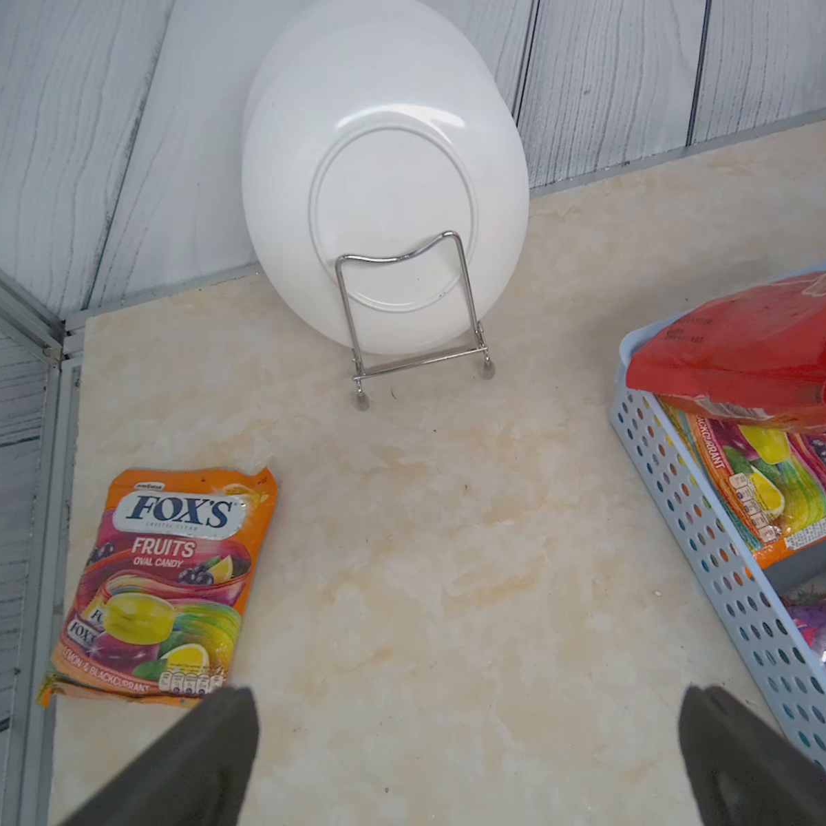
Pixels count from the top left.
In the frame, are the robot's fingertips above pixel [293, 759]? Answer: yes
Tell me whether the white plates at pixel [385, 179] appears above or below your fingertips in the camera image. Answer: above
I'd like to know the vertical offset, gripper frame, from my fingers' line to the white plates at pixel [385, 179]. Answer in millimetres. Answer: up: 92 millimeters
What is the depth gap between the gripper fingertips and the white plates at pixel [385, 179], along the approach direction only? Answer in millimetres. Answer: around 268 millimeters
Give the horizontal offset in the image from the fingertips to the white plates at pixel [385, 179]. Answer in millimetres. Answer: left: 43 millimeters
